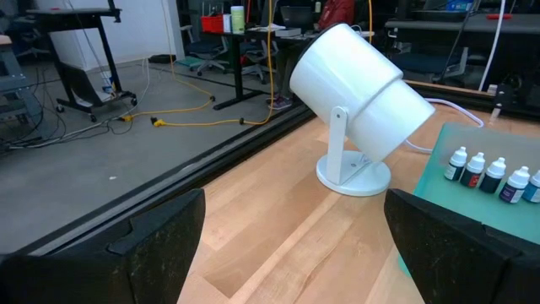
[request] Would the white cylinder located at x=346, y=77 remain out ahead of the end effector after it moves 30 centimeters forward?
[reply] No.
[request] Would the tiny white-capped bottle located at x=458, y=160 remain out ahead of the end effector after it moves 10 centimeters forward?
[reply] Yes.
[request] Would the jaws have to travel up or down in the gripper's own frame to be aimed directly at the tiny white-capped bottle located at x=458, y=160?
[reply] down
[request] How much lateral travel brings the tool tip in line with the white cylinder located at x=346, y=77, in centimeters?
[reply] right 7.1
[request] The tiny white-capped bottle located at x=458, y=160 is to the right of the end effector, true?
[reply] Yes.
